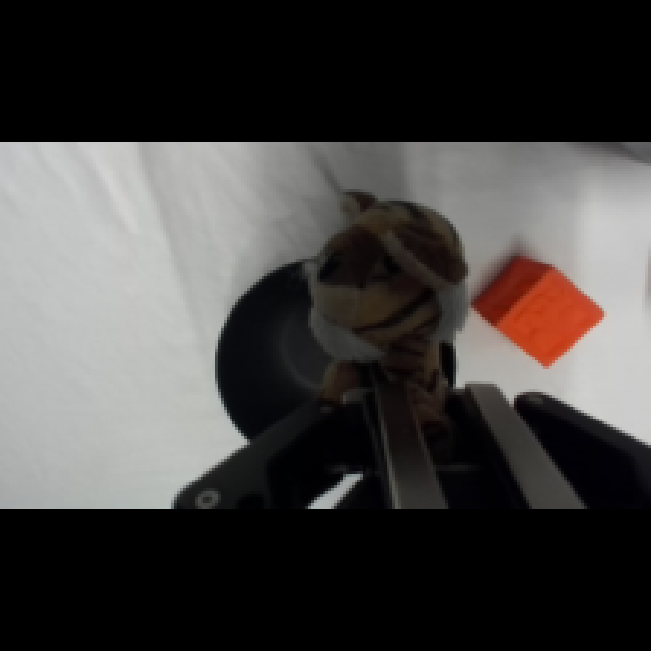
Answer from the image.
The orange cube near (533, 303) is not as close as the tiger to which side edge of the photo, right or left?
Left.
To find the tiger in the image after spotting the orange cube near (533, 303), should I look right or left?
Left.
